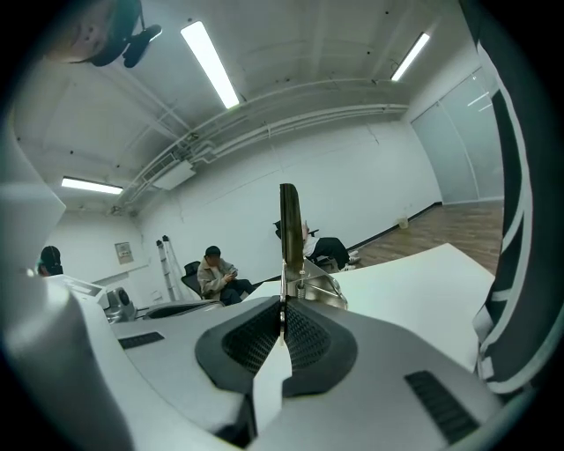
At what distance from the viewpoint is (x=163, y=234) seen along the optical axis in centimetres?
259.8

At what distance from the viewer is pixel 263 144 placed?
2562mm

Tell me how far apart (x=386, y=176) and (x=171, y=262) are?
535.6 cm

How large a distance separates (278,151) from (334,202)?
5.145 ft

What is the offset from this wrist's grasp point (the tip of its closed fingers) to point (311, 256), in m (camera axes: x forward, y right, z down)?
(1.973, 0.476, 0.402)

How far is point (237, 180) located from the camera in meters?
2.573

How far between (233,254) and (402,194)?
4098 mm

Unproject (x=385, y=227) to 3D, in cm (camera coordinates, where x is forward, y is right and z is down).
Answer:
(258.1, 234.0, -1.6)

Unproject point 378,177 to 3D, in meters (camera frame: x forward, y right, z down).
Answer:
(2.527, 2.178, -1.153)

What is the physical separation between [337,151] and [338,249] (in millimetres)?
2090

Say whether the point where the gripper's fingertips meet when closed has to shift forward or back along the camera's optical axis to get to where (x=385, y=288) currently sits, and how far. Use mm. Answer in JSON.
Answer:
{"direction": "forward", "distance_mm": 224}

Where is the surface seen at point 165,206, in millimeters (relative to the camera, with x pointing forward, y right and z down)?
(2582, -2810, -526)

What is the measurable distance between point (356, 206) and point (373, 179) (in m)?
0.791

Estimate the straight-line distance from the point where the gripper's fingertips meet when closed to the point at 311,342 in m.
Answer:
0.050

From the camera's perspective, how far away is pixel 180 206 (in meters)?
2.580

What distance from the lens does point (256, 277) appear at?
2610 mm

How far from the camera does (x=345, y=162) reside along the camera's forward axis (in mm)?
2544

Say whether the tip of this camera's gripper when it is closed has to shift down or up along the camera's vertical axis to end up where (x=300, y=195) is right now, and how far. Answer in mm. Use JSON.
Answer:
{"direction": "up", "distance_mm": 694}

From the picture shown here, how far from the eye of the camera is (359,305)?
32.4 cm

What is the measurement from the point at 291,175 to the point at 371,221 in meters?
1.975

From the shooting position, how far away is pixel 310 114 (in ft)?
6.657

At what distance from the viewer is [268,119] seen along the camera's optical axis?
2297 millimetres
